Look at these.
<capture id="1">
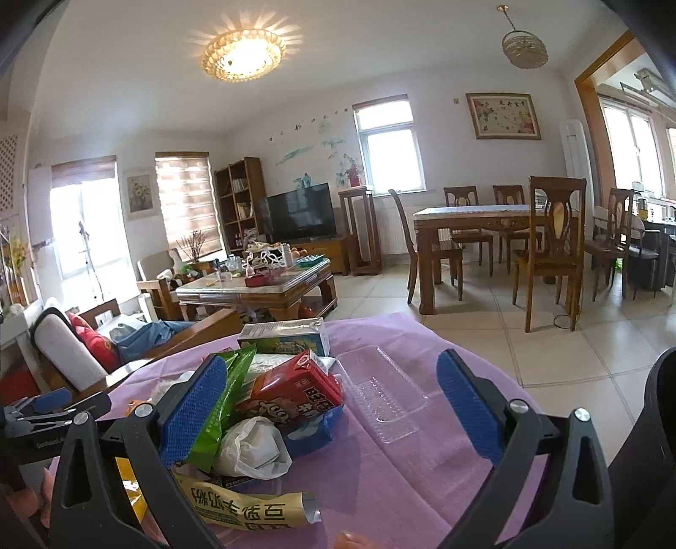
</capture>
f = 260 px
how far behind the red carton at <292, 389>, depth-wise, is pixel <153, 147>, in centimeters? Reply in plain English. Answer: by 273 cm
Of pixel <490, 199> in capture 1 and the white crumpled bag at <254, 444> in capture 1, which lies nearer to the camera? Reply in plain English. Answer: I'd say the white crumpled bag at <254, 444> in capture 1.
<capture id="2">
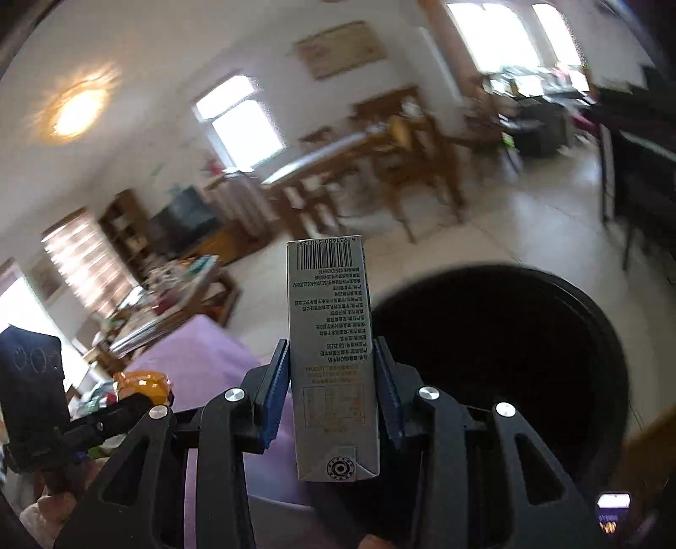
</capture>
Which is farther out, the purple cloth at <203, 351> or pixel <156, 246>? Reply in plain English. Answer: The more distant is pixel <156, 246>.
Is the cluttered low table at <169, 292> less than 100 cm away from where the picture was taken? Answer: nope
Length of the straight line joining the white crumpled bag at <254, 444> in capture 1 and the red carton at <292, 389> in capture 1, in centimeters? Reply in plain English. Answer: About 6 cm apart.
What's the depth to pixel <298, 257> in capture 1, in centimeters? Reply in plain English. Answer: 238 cm or so.
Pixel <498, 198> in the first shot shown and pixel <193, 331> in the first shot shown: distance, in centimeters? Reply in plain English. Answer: They're about 338 cm apart.
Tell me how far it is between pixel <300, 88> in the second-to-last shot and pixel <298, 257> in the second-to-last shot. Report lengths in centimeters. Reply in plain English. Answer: About 269 cm, straight-line.
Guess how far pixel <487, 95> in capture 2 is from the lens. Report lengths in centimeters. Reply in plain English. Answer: That's 162 cm.
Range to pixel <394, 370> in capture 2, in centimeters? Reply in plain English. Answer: That's 9 cm.
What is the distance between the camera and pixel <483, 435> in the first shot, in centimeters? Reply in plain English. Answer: About 6 cm from the camera.
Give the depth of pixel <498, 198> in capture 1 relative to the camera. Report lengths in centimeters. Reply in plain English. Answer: Pixel <498, 198> in capture 1 sits about 265 cm away.
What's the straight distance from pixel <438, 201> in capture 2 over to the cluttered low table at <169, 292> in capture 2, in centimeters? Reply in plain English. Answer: Estimated: 250 cm.
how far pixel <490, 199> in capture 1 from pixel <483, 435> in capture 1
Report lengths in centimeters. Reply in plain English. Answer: About 348 cm.
